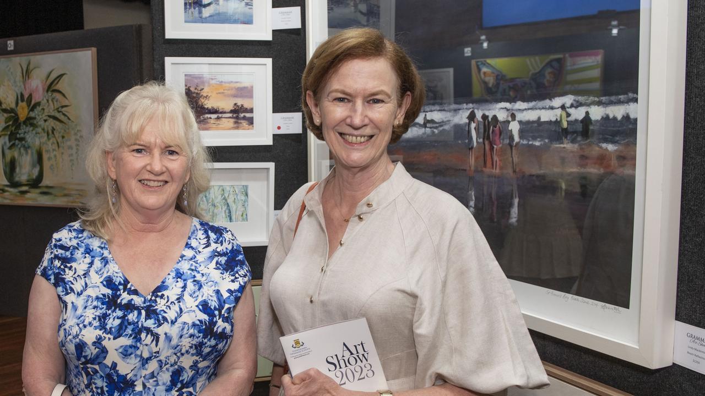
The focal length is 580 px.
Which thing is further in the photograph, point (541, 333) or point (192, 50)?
point (192, 50)

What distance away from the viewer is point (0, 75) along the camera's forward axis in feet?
18.6

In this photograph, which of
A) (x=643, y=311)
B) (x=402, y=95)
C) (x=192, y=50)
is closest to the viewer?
(x=643, y=311)

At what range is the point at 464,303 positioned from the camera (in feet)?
4.48

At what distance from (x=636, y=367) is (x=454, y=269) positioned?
486mm

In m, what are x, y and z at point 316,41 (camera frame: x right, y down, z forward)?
(-0.16, -0.73, 2.70)

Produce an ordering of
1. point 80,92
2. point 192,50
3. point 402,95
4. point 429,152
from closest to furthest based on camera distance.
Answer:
point 402,95, point 429,152, point 192,50, point 80,92

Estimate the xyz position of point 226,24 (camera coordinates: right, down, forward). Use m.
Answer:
(-0.61, -0.84, 2.80)

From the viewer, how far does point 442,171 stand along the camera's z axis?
2.02 m

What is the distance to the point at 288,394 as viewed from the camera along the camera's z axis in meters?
1.38

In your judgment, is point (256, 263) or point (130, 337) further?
point (256, 263)

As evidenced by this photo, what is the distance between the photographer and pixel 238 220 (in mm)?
2922

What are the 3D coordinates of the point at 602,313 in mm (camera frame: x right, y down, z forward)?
(616, 286, 1436)

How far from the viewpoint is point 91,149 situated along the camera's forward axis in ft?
6.10

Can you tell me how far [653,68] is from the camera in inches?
48.9

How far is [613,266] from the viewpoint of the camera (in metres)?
1.39

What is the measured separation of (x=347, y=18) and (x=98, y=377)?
1693 mm

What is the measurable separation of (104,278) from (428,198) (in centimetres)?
97

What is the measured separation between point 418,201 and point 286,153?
5.08ft

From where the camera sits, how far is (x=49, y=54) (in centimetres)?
529

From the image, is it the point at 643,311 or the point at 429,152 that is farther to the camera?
the point at 429,152

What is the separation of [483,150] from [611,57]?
0.53 m

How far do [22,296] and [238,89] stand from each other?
4280mm
